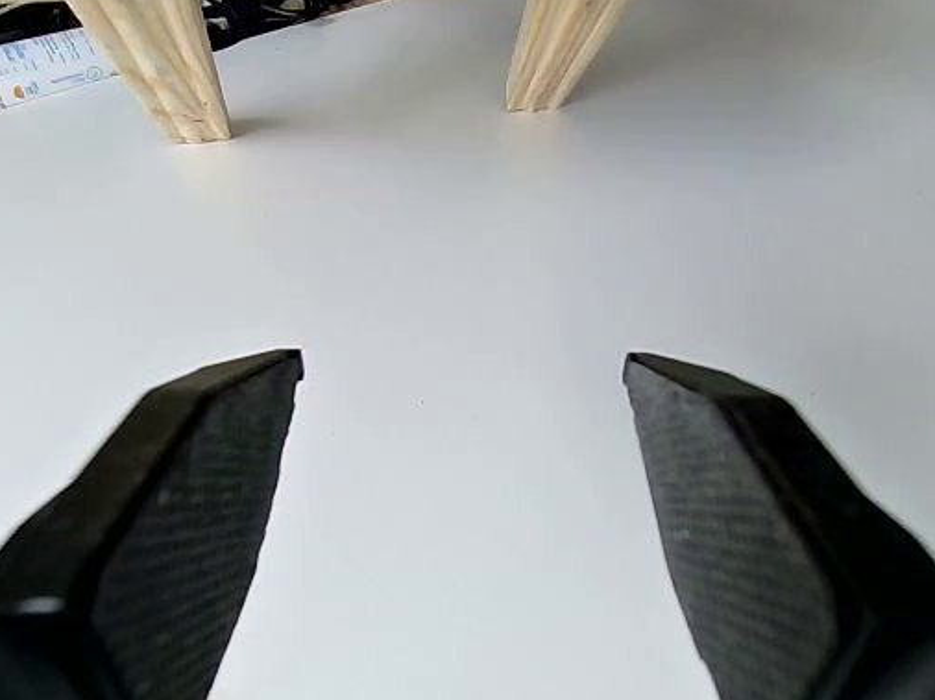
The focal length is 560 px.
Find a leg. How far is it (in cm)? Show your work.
Location: (571, 12)
Edge pixels: (527, 6), (596, 53)
Span in the image = √((596 − 527)² + (53 − 6)²) = 83 px
Actual span ≈ 4.6 cm
Depth = focal length × actual span / span in the image = 560 × 4.6 / 83 = 31.0 cm
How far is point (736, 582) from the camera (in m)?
0.064
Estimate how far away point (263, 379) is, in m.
0.085
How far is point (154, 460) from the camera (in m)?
0.060
